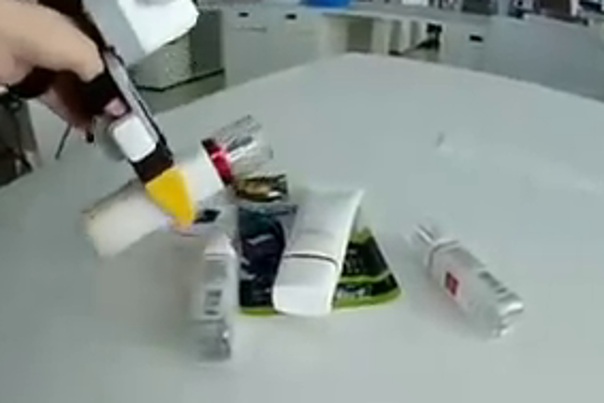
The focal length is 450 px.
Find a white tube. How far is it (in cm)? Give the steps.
Location: (316, 248)
Edge pixels: (287, 242), (343, 257)
Apparent span = sqrt((343 - 287)^2 + (257 - 242)^2) = 58 px
Actual span ≈ 4.2 cm
Depth = focal length * actual span / apparent span = 450 * 4.2 / 58 = 32.6 cm
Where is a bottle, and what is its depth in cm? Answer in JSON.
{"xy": [491, 305], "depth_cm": 28.4}
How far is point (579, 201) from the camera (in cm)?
46.8
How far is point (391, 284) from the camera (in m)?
0.34
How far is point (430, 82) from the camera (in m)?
0.91
